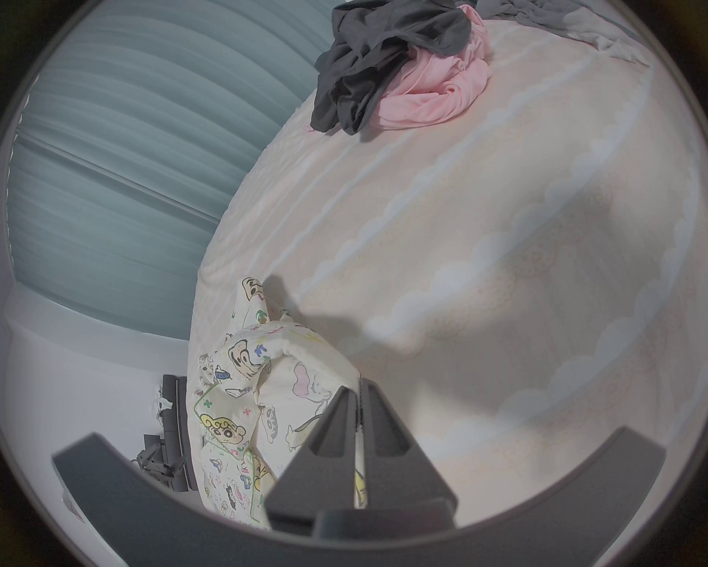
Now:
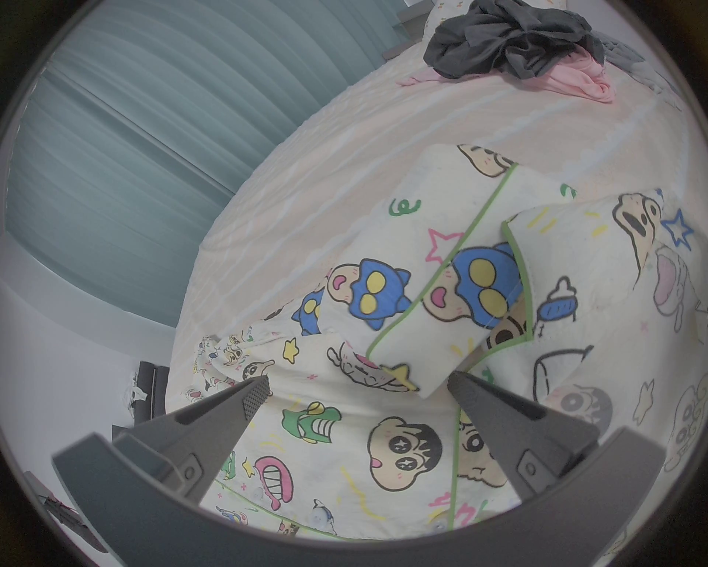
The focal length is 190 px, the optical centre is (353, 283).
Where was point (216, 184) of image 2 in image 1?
[202, 214]
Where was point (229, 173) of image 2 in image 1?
[211, 203]
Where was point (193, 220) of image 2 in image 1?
[188, 248]
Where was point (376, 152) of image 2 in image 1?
[266, 232]
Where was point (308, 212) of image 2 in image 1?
[239, 277]
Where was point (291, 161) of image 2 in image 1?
[242, 211]
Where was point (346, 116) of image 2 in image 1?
[273, 166]
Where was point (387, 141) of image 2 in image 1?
[272, 221]
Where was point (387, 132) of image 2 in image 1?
[275, 209]
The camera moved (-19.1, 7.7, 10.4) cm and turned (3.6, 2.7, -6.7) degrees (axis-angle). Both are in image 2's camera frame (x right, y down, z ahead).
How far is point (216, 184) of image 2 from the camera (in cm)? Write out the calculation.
Match in image 1: (202, 214)
Lens distortion: too large to triangulate
Depth ~ 93.8 cm
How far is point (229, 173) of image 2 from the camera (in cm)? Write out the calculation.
Match in image 1: (211, 203)
Lens distortion: too large to triangulate
Depth ~ 93.6 cm
